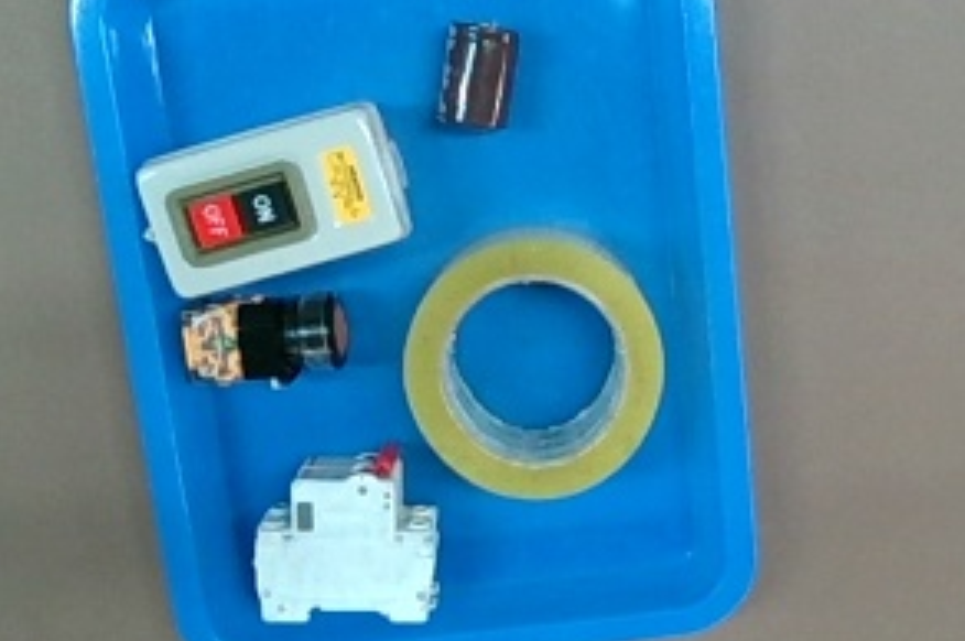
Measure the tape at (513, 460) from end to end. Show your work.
Real size ≈ 11.4 cm
Opposite edges: (533, 232), (533, 497)
Size in the image = 497 - 232 = 265 px
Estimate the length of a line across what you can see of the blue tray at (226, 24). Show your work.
Real size ≈ 26.1 cm
Opposite edges: (125, 313), (733, 249)
Size in the image = sqrt((733 - 125)^2 + (313 - 249)^2) = 611 px
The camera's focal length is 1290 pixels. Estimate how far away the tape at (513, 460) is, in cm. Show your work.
Depth = focal length * real size / size in the image = 1290 * 11.4 / 265 = 55.5 cm
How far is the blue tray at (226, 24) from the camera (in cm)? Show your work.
Depth = focal length * real size / size in the image = 1290 * 26.1 / 611 = 55.1 cm
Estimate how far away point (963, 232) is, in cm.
58.6
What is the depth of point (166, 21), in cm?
54.7
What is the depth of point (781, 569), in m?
0.62
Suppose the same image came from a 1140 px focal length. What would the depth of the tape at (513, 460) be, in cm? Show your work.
Depth = focal length * real size / size in the image = 1140 * 11.4 / 265 = 49.0 cm
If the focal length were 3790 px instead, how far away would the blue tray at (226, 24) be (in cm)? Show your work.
Depth = focal length * real size / size in the image = 3790 * 26.1 / 611 = 161.9 cm
